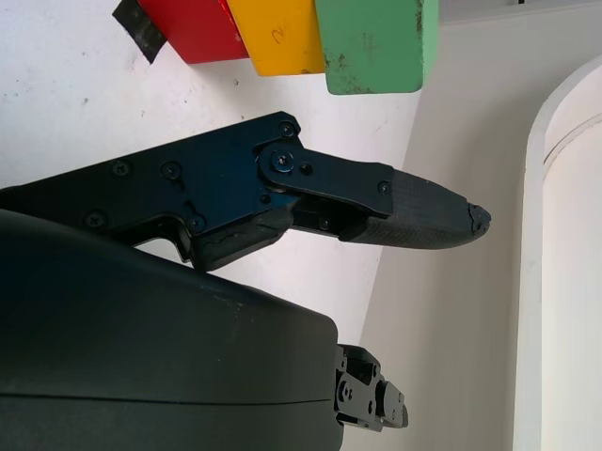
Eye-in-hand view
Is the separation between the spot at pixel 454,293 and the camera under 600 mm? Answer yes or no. No.
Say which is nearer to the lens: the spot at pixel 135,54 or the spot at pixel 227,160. The spot at pixel 227,160.
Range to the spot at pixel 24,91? 153 mm.
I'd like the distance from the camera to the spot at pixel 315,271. 437 mm.
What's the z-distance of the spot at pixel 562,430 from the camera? 656 mm.
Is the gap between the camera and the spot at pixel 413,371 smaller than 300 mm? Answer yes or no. No.
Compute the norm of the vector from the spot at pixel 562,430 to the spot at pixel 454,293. 307 mm.
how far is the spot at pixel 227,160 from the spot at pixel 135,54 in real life 151 mm.
